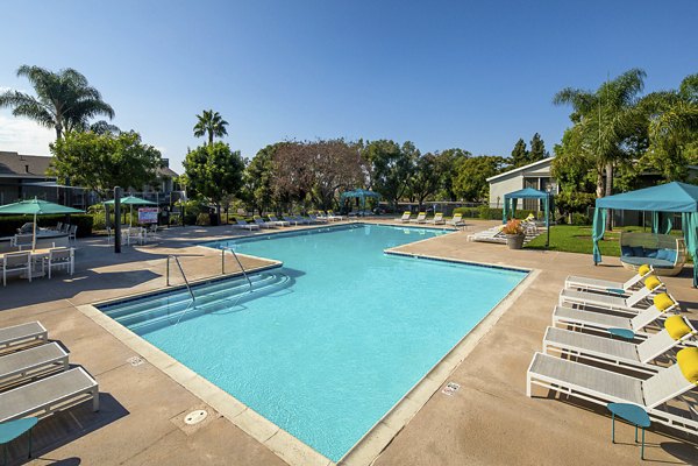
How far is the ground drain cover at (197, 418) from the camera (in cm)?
346.5
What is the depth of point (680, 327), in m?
3.719
